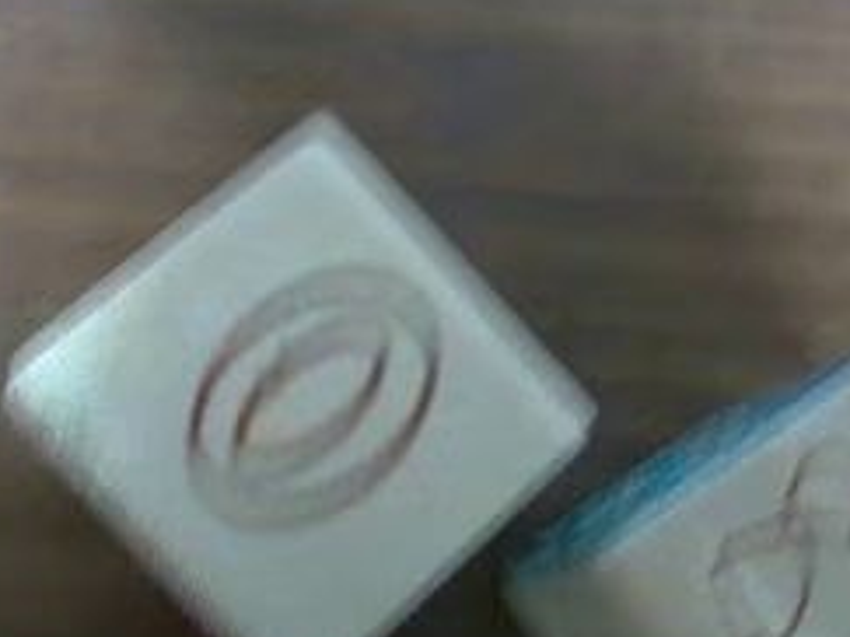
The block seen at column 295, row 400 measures 1.2in across.
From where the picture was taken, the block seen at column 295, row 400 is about 3.1in away.
